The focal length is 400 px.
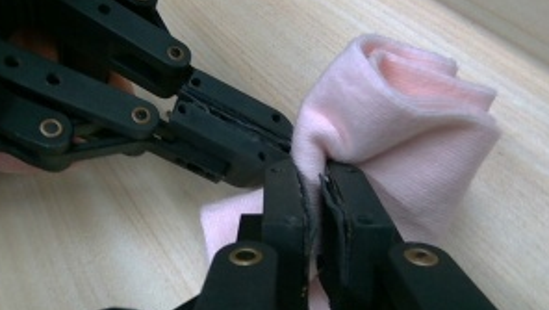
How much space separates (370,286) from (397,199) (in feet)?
0.10

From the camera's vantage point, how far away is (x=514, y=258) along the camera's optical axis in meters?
0.12

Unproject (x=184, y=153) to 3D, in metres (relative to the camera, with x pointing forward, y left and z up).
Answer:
(0.121, 0.027, 0.001)

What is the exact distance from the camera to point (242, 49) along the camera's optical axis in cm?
17.8

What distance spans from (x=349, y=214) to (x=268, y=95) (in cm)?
9.9

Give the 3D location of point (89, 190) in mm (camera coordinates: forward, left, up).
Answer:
(169, 77, -15)

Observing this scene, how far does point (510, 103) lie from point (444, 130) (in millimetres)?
66

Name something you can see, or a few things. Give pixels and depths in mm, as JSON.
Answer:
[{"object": "cloth", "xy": [403, 123], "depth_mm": 83}]

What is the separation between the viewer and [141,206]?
0.520 ft

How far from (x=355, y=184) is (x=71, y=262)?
126 millimetres

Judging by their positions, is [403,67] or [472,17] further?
[472,17]

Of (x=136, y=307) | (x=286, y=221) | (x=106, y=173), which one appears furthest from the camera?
(x=106, y=173)

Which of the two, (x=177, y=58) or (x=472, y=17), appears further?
(x=472, y=17)

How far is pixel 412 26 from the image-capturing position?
0.16m

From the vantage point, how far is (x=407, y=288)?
0.06 metres

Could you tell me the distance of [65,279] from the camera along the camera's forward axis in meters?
0.15

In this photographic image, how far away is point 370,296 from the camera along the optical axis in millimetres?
72

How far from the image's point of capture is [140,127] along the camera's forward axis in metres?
0.11
